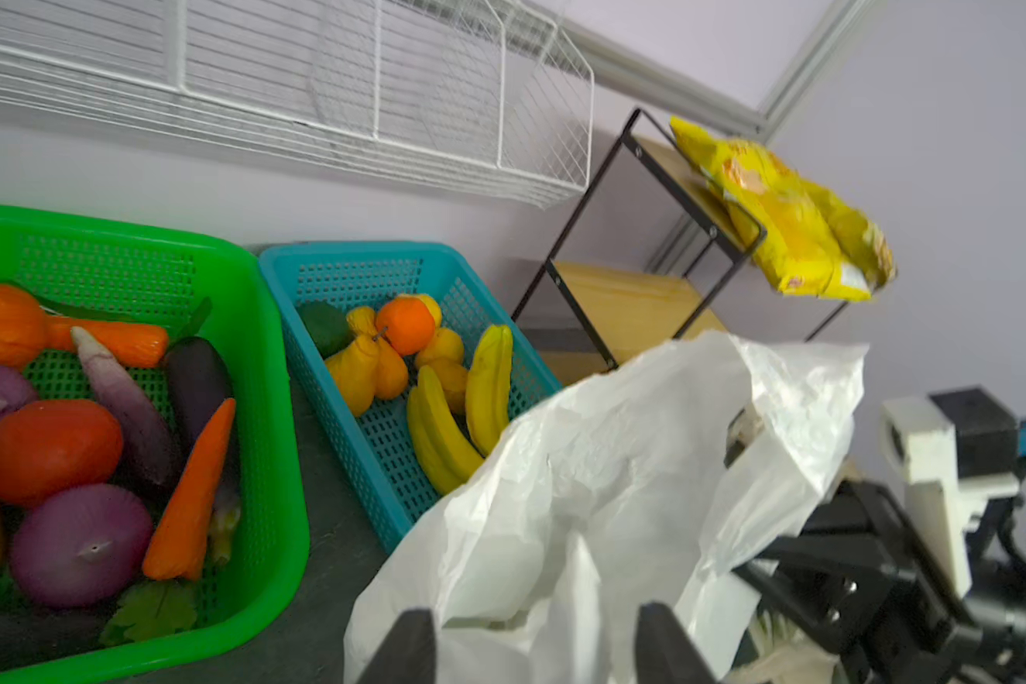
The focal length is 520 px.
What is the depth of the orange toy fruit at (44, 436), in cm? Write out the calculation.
True size ≈ 6.3 cm
Edge pixels: (32, 402), (63, 490)
Size in the image = √((63 − 32)² + (490 − 402)²) = 93 px
Distance = focal length × true size / size in the image = 520 × 6.3 / 93 = 35.2 cm
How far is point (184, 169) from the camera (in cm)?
49.1
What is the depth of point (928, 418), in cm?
24.2
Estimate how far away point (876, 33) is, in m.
0.720
